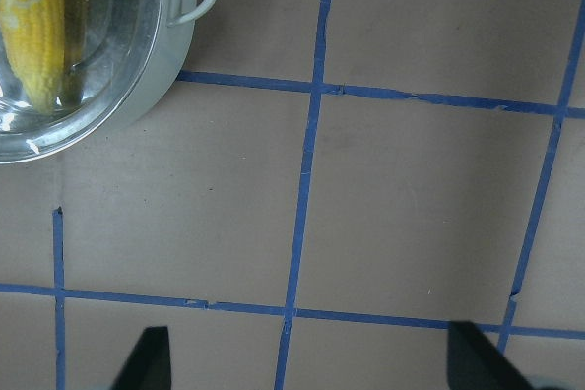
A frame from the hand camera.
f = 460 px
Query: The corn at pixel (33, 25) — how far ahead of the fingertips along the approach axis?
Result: 187 millimeters forward.
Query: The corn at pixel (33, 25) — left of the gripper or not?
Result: yep
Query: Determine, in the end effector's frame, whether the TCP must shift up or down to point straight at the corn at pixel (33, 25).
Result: Up.
